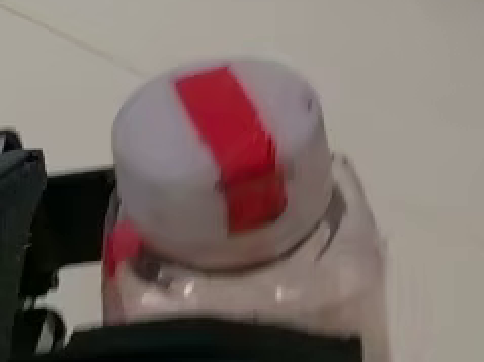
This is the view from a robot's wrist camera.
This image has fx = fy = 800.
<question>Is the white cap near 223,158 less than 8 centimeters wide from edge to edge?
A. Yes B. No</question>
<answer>A</answer>
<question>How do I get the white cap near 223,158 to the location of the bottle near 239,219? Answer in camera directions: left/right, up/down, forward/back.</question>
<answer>Right: 0.2 centimeters, then down: 1.0 centimeters, then forward: 0.4 centimeters.</answer>
